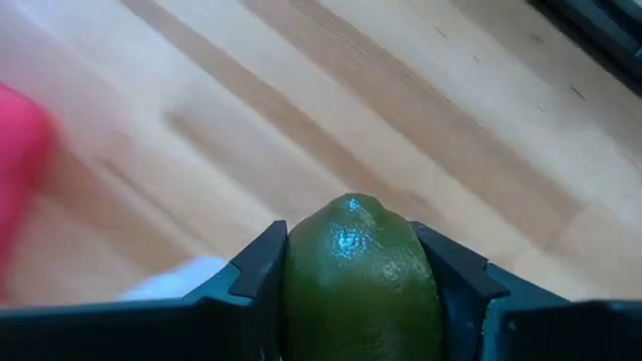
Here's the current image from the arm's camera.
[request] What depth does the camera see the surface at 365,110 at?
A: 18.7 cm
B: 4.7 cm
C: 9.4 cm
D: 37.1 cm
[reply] A
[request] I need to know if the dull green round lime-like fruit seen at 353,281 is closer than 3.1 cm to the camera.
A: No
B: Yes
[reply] A
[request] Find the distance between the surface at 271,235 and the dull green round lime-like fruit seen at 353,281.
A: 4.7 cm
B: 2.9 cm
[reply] B
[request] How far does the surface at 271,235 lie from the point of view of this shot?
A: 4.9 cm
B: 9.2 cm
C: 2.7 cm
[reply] B
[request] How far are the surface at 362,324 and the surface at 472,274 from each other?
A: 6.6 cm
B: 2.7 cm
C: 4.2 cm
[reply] B
